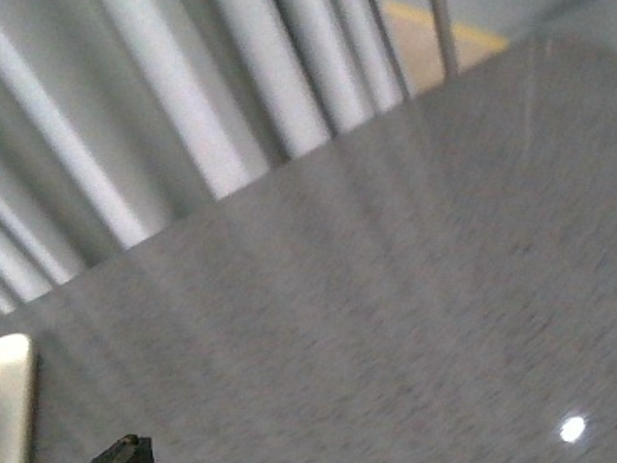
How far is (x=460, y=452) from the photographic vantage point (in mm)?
292

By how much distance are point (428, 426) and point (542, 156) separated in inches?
9.80

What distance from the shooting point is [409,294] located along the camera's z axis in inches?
15.97

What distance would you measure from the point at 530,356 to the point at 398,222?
0.580 ft

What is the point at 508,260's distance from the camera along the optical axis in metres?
0.396

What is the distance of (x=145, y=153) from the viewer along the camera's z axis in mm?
597

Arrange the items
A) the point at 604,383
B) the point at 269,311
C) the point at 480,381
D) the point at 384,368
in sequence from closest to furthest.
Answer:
the point at 604,383
the point at 480,381
the point at 384,368
the point at 269,311

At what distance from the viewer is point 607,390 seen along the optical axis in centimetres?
29.0

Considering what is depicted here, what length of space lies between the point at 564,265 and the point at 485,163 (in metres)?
0.147

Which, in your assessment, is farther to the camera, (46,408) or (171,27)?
(171,27)

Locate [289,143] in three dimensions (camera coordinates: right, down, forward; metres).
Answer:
(-0.017, -0.078, 0.620)

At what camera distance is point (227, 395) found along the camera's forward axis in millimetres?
389

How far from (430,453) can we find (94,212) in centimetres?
39.5

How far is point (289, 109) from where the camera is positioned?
598 millimetres

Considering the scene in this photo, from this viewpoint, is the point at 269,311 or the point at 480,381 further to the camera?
the point at 269,311

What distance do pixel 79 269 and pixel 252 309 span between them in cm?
21.8

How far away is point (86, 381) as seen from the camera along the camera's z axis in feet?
1.499

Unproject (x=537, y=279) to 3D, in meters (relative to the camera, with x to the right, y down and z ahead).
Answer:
(0.131, 0.027, 0.373)

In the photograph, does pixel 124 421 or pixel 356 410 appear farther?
pixel 124 421

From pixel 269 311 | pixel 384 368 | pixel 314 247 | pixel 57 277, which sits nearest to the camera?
pixel 384 368

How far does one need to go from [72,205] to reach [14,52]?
12.9 centimetres

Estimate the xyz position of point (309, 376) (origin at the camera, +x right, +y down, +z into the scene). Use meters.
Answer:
(0.000, 0.083, 0.375)

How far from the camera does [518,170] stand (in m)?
0.476
